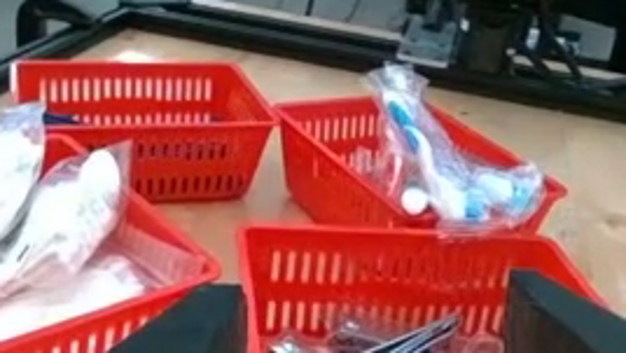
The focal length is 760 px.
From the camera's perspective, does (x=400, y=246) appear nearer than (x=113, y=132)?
Yes

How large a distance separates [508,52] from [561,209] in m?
0.252

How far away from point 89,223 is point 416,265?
0.151 metres

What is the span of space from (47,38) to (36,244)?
0.413 meters

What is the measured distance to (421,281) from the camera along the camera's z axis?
0.363 metres

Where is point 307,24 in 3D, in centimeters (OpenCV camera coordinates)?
(-0.6, -16.2, 80.6)

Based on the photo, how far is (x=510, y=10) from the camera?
72.2cm

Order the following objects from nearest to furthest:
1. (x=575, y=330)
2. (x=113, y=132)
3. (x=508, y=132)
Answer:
(x=575, y=330) → (x=113, y=132) → (x=508, y=132)

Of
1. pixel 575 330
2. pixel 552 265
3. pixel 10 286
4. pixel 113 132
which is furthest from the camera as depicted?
pixel 113 132

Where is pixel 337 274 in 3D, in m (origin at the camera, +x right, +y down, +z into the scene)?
(0.011, 0.046, 0.356)

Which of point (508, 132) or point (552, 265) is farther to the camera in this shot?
point (508, 132)

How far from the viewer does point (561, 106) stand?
2.388ft

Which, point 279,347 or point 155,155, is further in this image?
point 155,155

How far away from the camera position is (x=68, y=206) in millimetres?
325

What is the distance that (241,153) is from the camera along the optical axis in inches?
18.18

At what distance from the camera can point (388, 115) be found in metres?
0.472

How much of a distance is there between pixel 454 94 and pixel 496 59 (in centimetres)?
5.5

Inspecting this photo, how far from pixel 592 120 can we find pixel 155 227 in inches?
20.10

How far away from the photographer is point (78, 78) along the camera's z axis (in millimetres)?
510

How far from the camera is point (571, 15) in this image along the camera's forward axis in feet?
3.542

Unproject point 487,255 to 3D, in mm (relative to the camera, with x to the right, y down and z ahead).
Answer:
(83, 38, 364)

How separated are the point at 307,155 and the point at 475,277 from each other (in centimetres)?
13.4

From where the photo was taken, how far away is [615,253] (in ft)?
1.595
